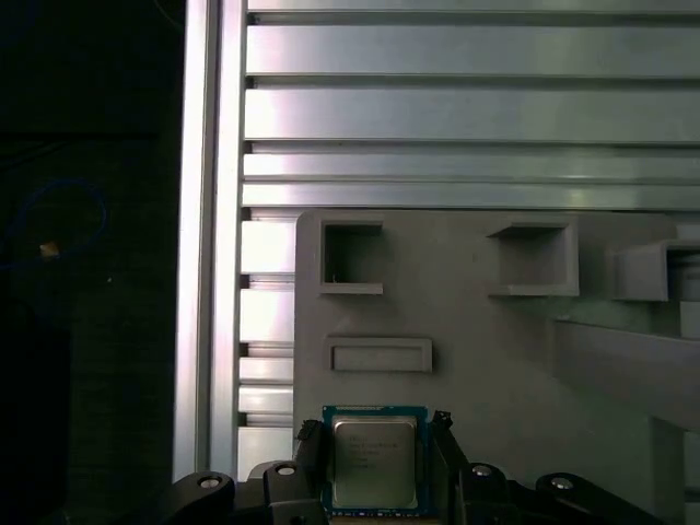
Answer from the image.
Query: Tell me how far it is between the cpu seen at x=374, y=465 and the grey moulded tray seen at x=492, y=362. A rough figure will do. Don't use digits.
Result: One hundred eighteen millimetres
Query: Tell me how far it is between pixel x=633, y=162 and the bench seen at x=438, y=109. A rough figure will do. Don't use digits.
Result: One hundred twenty millimetres
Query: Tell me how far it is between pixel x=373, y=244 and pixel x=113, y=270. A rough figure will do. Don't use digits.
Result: One thousand eighty-six millimetres
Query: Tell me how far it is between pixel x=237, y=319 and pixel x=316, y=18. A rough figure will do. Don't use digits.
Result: One hundred ninety millimetres
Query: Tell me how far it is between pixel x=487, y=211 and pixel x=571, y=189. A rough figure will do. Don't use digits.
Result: Fifty-four millimetres
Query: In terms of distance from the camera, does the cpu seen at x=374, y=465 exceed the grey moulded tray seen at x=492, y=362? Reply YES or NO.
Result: NO
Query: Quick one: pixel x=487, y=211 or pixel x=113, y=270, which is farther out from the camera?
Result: Pixel x=113, y=270
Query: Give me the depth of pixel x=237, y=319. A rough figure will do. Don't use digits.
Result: Two hundred fifty-five millimetres
